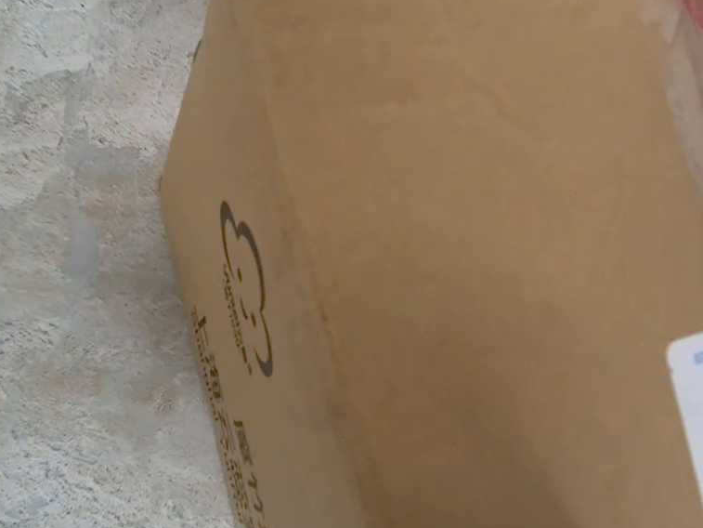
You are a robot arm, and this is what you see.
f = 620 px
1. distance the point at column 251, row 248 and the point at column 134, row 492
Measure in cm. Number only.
11
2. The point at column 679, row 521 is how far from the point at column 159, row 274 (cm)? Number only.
16
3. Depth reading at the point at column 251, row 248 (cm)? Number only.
11
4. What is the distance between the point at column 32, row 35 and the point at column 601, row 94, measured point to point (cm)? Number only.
18
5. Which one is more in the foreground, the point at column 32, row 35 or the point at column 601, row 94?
point at column 601, row 94
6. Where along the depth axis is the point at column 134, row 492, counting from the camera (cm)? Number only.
18
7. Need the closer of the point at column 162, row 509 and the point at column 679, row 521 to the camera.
point at column 679, row 521
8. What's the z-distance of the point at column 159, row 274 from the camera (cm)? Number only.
20
